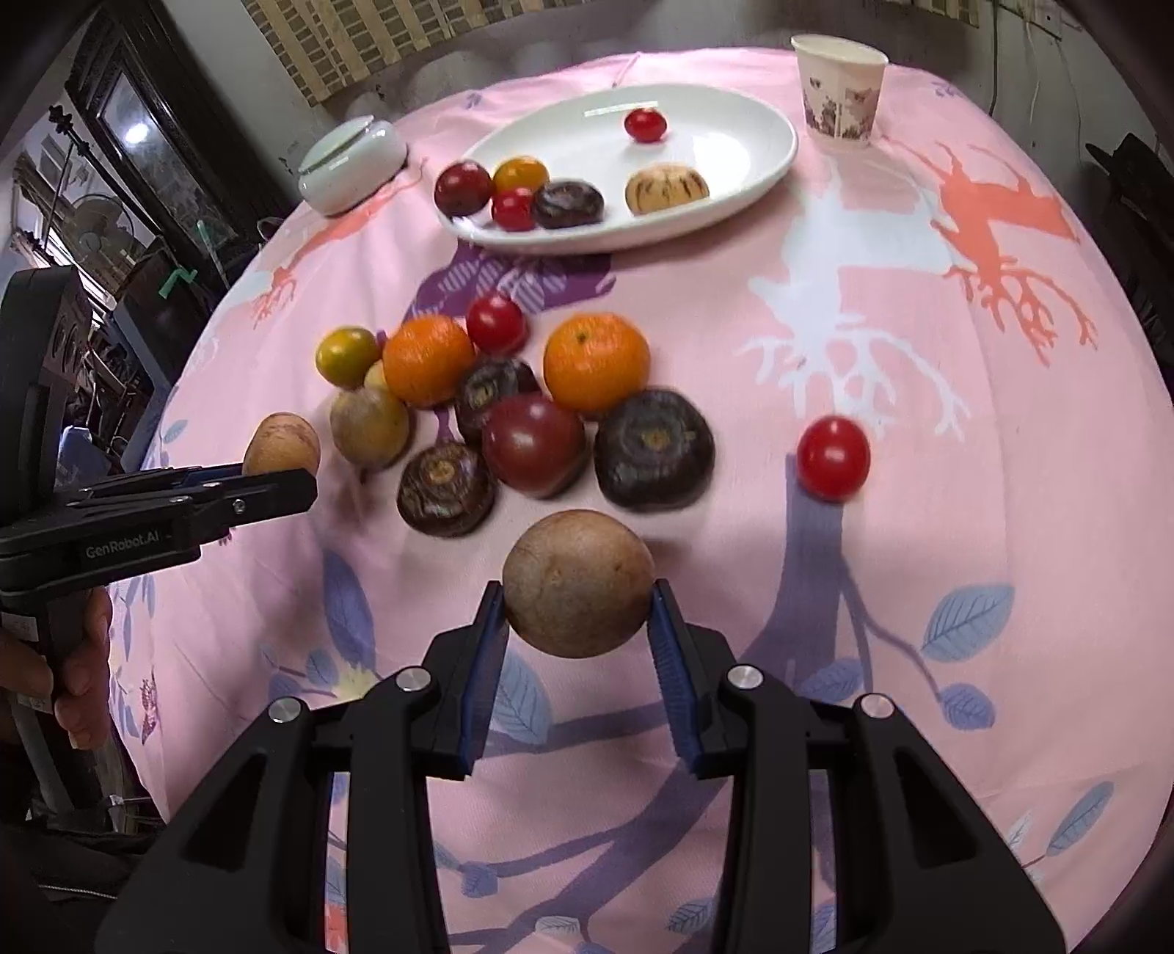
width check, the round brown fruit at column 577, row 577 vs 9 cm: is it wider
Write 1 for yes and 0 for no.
0

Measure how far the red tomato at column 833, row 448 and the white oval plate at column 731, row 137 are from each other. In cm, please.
approx. 27.1 cm

